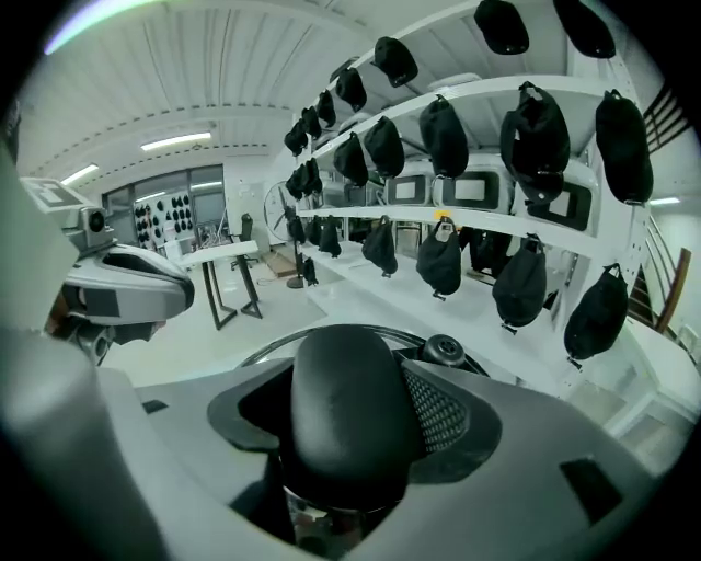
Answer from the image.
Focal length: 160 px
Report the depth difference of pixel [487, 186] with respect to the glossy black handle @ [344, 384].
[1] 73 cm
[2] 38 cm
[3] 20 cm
2
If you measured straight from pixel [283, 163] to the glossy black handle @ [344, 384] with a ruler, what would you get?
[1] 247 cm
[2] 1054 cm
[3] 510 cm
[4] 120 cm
3
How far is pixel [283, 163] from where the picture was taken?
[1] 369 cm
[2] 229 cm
1
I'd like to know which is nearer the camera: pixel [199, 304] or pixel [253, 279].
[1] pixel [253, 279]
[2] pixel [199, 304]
2
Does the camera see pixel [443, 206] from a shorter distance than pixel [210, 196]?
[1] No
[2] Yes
2
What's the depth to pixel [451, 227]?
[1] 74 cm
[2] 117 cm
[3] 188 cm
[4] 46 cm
4
